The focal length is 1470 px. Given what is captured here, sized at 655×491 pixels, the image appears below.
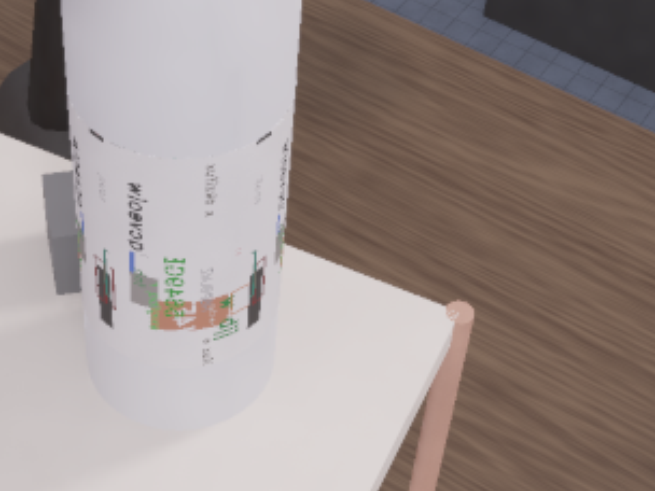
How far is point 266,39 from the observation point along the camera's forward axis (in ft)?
1.468

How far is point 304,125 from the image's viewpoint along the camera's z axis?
1.259 metres

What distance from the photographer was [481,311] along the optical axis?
3.731ft

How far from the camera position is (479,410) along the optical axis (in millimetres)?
1076

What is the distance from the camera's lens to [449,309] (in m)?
0.629

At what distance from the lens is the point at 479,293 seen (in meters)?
1.149

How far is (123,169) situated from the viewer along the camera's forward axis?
0.475m

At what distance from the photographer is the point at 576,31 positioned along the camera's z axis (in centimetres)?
225.1
